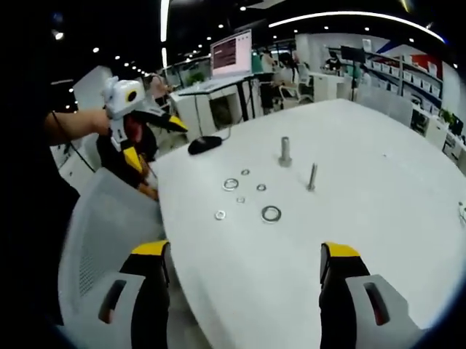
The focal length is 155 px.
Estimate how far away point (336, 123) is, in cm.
48.8
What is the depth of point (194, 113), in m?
1.754
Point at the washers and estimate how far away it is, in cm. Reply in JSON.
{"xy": [271, 213], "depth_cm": 25.8}
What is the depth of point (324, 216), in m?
0.229
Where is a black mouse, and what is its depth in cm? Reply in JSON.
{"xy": [205, 145], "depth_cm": 45.0}
